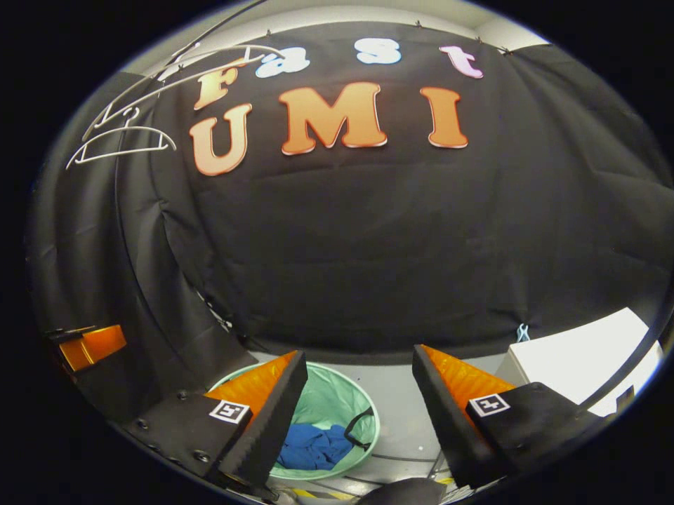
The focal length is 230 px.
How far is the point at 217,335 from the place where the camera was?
3.114 feet

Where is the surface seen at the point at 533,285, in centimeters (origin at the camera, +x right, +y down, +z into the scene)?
(92.8, 17.5, 75.6)

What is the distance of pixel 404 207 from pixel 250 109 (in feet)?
2.41

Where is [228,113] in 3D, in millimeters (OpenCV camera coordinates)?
(-442, -621, 650)

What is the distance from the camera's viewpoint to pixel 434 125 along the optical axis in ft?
2.04

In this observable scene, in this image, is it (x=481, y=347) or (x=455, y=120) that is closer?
(x=455, y=120)

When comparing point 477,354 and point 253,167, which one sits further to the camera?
point 477,354

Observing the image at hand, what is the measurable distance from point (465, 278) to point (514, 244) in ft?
0.92

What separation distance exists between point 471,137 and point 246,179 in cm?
85.9

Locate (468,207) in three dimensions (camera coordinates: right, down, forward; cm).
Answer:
(48.1, -19.4, 71.2)

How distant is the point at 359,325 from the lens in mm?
986

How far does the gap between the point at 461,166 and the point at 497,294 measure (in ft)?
2.17

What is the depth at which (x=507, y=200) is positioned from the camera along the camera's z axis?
0.67 meters

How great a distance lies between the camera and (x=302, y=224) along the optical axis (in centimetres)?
81.7

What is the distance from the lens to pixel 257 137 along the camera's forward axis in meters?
0.70

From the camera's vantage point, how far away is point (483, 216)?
2.337 ft

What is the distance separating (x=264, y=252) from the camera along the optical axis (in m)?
0.89

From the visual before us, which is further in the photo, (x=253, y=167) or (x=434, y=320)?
(x=434, y=320)

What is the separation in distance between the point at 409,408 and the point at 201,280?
4.079 ft

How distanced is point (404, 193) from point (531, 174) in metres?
0.58

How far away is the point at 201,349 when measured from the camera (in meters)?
0.88
